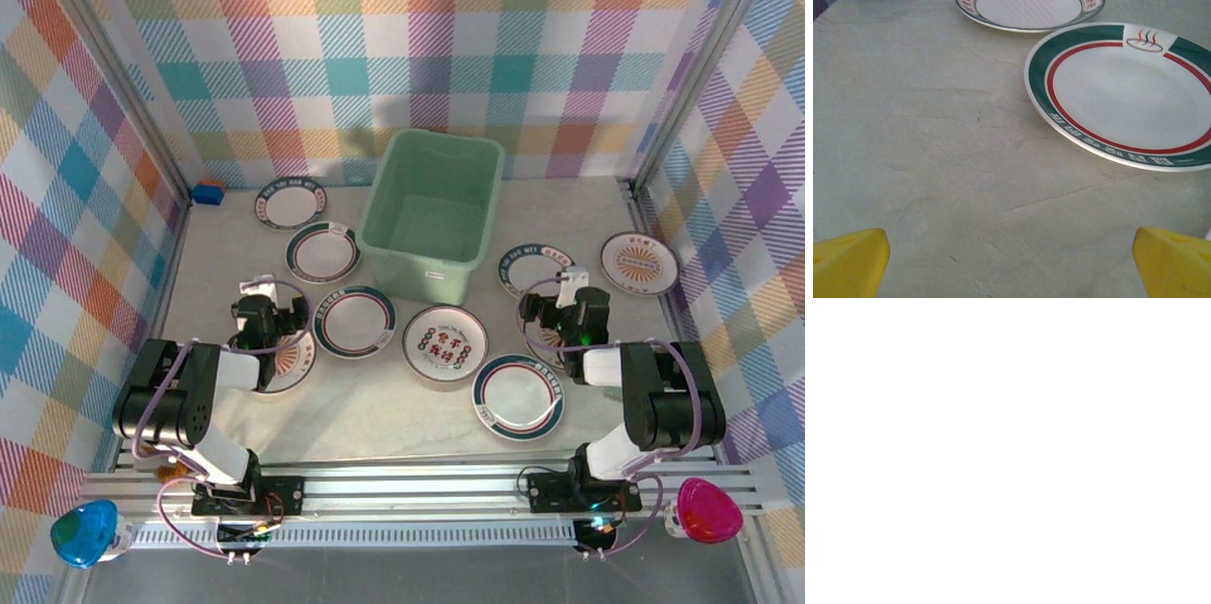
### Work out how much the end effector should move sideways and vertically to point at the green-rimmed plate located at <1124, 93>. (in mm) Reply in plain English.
The end effector points straight at the green-rimmed plate located at <1124, 93> after shifting 101 millimetres right and 23 millimetres up.

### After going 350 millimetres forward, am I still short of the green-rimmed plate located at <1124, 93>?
no

